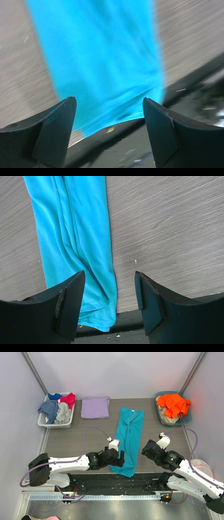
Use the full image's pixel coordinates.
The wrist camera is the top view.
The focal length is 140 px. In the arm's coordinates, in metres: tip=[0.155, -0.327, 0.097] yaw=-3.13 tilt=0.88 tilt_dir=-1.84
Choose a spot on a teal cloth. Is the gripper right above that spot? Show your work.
Teal cloth: pixel (98, 52)
Spot straight below the gripper: (94, 94)
Offset right in the image: about 0.005 m
Offset up in the image: about 0.065 m
Image right, in the arm's axes = (cos(yaw), sin(yaw)) = (cos(-3.13), sin(-3.13)) = (-1.000, -0.012)
Image up, in the arm's axes = (-sin(yaw), cos(yaw)) = (0.012, -1.000)
Move = offset right * image right + offset up * image up = 0.005 * (-1.000, -0.012) + 0.065 * (0.012, -1.000) = (-0.004, -0.065) m
Goal = tip + move = (0.155, -0.327) + (-0.004, -0.065) = (0.151, -0.392) m
Distance to move = sqrt((-0.004)^2 + (-0.065)^2) = 0.065 m
Lined up (within 0.02 m)? 0.065 >= 0.02, so no
